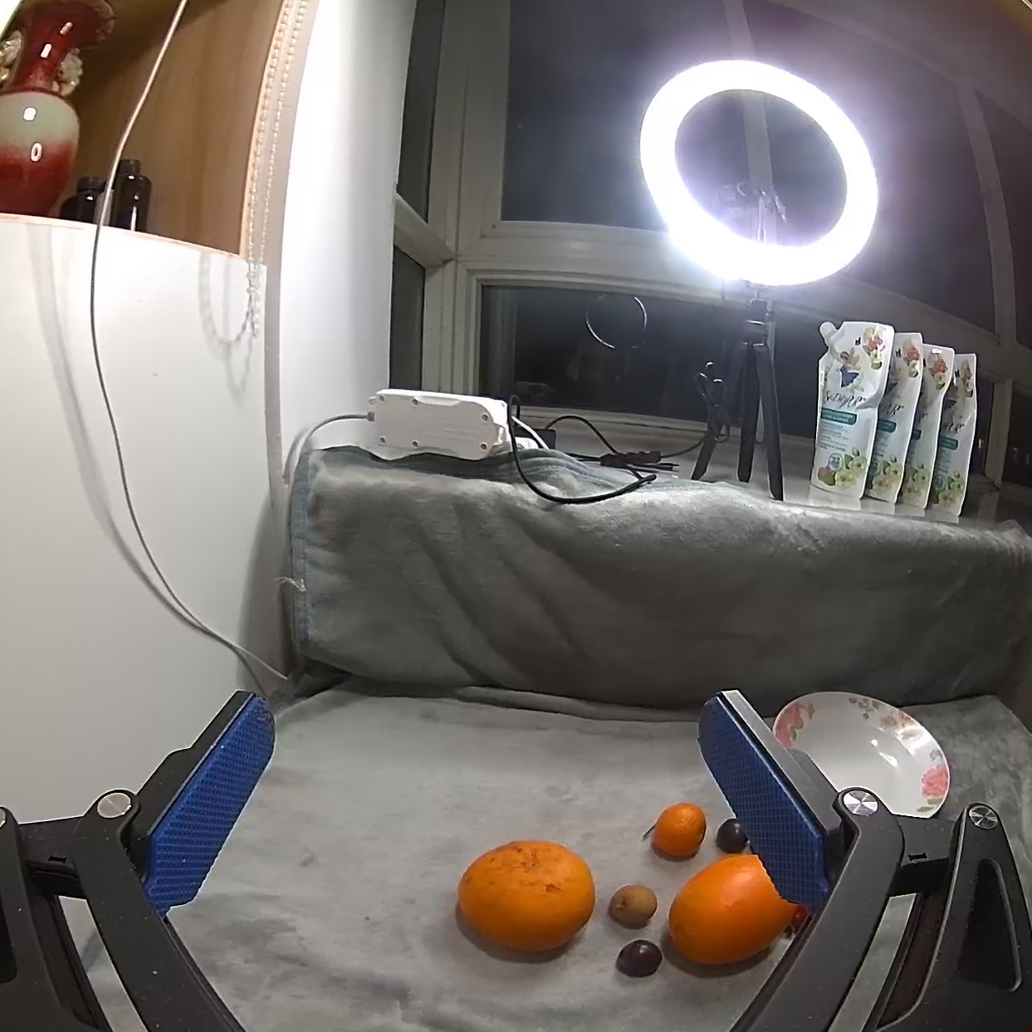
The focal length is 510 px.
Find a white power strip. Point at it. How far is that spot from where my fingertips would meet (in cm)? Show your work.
Where the fingertips would meet: pixel (487, 679), depth ≈ 13.1 cm
White power strip: pixel (467, 427), depth ≈ 41.7 cm
Forward = object depth - fingertip depth = 41.7 - 13.1 = 28.6 cm
Right of the fingertips ≈ -1.7 cm
Down from the fingertips ≈ -13.3 cm
Straight-line distance = √(forward² + right² + down²) = √(28.6² + (-1.7)² + (-13.3)²) = 31.6 cm
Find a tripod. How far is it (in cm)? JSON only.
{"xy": [753, 364], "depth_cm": 45.0}
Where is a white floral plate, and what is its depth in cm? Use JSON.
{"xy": [863, 742], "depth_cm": 34.7}
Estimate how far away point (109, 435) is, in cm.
23.4
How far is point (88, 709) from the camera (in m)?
0.215
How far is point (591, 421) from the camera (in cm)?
112.6
